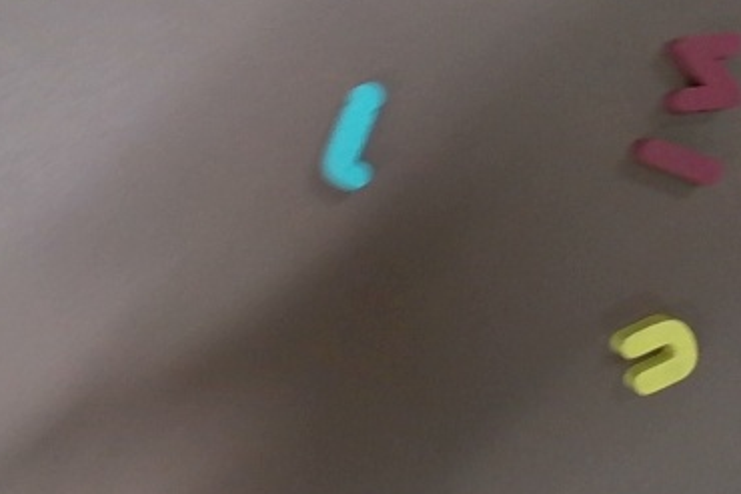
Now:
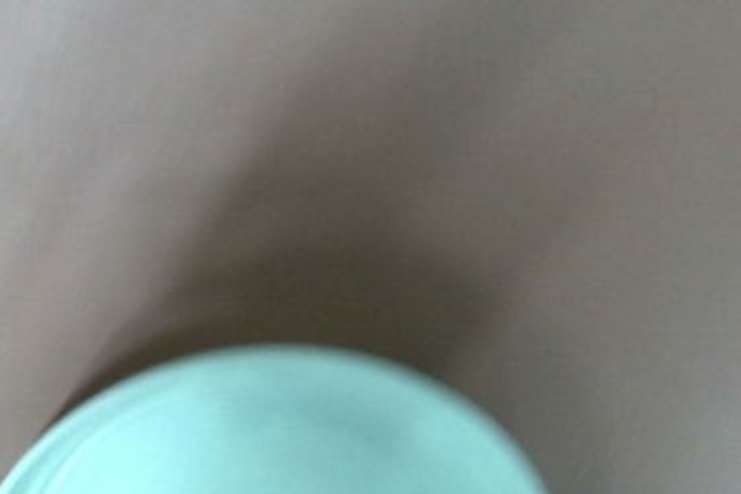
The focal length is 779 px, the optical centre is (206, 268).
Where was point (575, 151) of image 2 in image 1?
out of view
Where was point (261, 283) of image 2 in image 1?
out of view
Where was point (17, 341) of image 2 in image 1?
out of view
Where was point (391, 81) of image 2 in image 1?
out of view
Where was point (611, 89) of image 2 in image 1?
out of view
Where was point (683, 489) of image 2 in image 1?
out of view
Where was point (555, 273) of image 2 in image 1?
out of view
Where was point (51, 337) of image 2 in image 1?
out of view
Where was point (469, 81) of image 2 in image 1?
out of view
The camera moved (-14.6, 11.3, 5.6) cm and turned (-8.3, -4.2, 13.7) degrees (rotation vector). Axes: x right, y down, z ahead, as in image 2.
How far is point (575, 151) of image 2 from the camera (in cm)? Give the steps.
In image 1: out of view, so can't triangulate
Depth ≈ 23.5 cm
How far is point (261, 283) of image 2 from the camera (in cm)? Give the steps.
In image 1: out of view, so can't triangulate
Depth ≈ 24.4 cm
